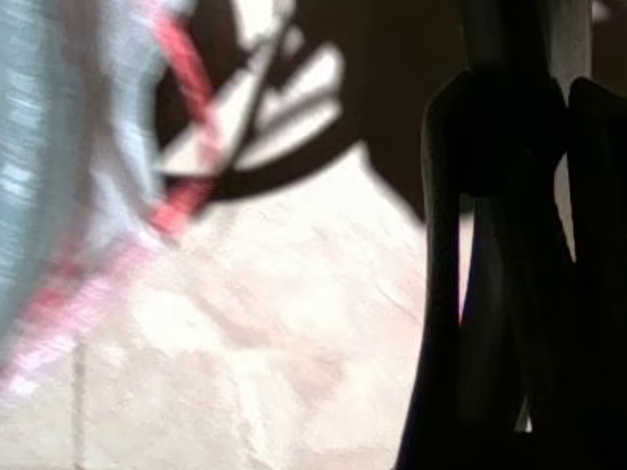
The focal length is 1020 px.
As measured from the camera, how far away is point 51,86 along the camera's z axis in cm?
25.3

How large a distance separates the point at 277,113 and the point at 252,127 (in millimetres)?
15

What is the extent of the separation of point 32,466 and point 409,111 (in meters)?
0.280

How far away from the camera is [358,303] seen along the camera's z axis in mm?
539

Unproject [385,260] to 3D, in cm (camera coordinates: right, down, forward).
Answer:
(3.8, 1.2, 53.0)

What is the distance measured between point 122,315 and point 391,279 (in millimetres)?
140

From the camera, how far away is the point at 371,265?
532mm

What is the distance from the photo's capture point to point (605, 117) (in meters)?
0.112

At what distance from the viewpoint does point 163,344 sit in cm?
55.5

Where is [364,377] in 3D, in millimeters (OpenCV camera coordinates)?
(29, 75, 553)

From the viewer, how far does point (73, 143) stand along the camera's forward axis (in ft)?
0.871

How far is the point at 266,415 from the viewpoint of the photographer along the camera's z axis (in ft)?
1.852

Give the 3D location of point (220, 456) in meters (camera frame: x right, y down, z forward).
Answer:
(-0.047, 0.118, 0.574)

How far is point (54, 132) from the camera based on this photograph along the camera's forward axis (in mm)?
258

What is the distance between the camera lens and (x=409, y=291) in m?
0.537

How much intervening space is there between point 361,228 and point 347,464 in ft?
0.443
